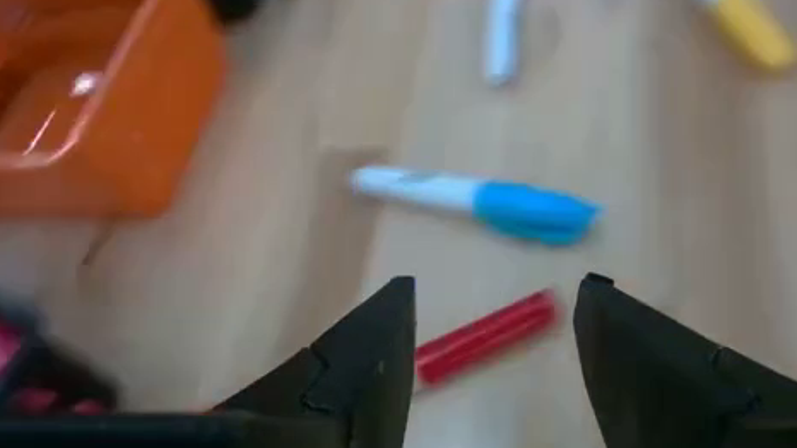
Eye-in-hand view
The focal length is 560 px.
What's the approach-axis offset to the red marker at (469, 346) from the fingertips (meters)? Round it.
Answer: 0.04 m
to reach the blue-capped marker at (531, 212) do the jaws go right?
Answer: yes
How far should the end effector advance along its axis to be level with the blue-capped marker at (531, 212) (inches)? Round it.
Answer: 3 in
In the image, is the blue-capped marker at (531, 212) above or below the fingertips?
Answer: above
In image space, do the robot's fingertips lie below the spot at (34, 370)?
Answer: no
